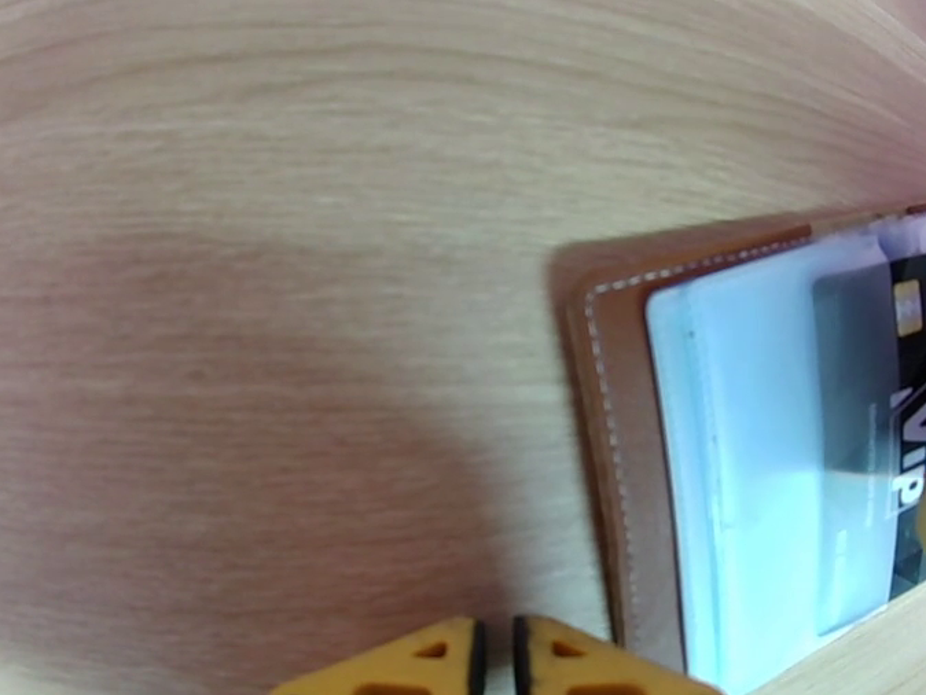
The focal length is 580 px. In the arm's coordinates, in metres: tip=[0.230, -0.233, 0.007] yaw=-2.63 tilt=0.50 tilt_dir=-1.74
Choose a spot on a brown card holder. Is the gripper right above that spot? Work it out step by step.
Brown card holder: pixel (612, 350)
Going straight down, the gripper lands at: (495, 627)
Gap right in the image ≈ 0.018 m
Gap up in the image ≈ 0.048 m
Image right, in the arm's axes = (cos(yaw), sin(yaw)) = (cos(-2.63), sin(-2.63)) = (-0.872, -0.490)
Image up, in the arm's axes = (-sin(yaw), cos(yaw)) = (0.490, -0.872)
Move = gap right × image right + gap up × image up = 0.018 × (-0.872, -0.490) + 0.048 × (0.490, -0.872) = (0.008, -0.051) m
Target = tip + move = (0.230, -0.233) + (0.008, -0.051) = (0.238, -0.284) m
Length of the move = √(0.008² + (-0.051)²) = 0.052 m
Lined up (within 0.02 m)? 0.052 ≥ 0.02, so no
